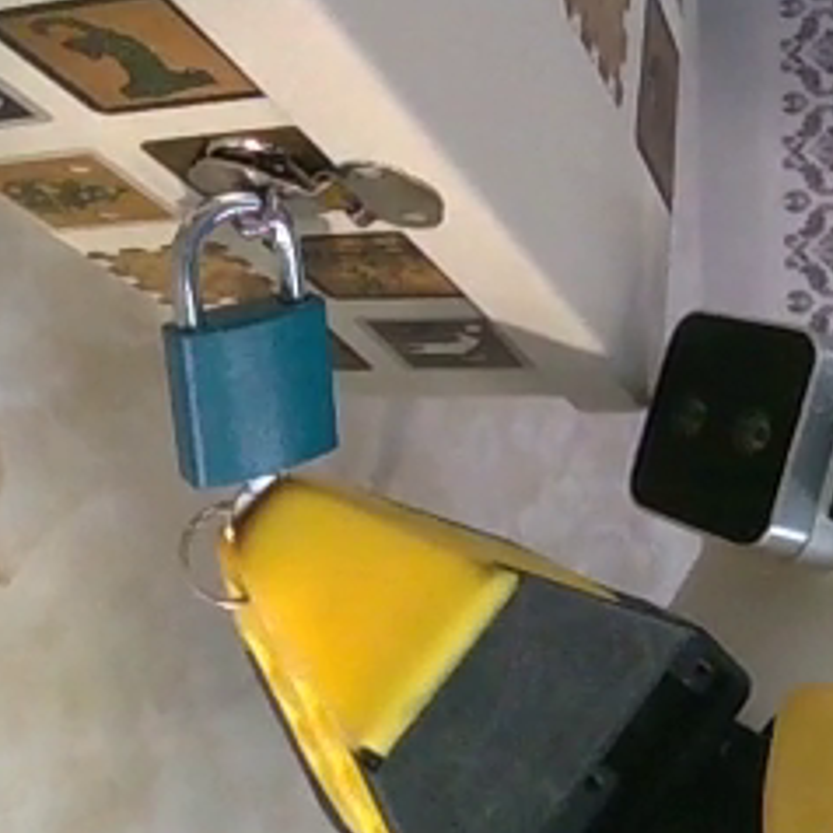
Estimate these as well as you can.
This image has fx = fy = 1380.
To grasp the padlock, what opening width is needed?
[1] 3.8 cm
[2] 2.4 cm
[2]
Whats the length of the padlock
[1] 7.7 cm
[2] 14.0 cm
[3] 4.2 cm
[3]
